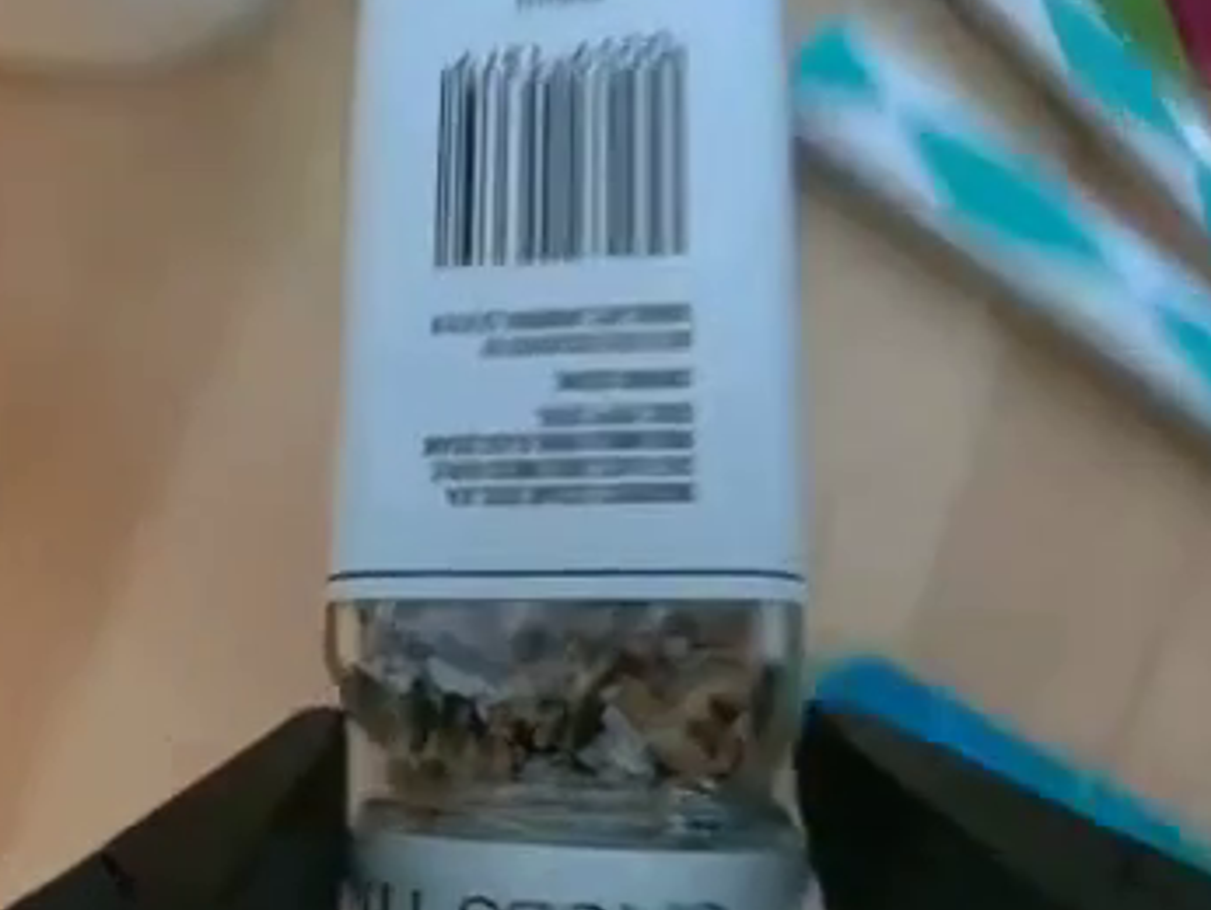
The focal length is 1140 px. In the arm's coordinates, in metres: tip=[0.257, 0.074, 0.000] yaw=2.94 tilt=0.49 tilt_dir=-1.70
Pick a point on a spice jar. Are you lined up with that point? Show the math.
Spice jar: pixel (565, 428)
Where the gripper would land: (565, 740)
Gap right in the picture ≈ -0.001 m
Gap up in the picture ≈ 0.025 m
Picture right, in the arm's axes = (cos(yaw), sin(yaw)) = (cos(2.94), sin(2.94)) = (-0.980, 0.200)
Picture up, in the arm's axes = (-sin(yaw), cos(yaw)) = (-0.200, -0.980)
Move = gap right * picture right + gap up * picture up = -0.001 * (-0.980, 0.200) + 0.025 * (-0.200, -0.980) = (-0.004, -0.025) m
New position = tip + move = (0.257, 0.074) + (-0.004, -0.025) = (0.253, 0.049) m
Distance to move = sqrt((-0.004)^2 + (-0.025)^2) = 0.025 m
Lined up (within 0.02 m)? 0.025 >= 0.02, so no
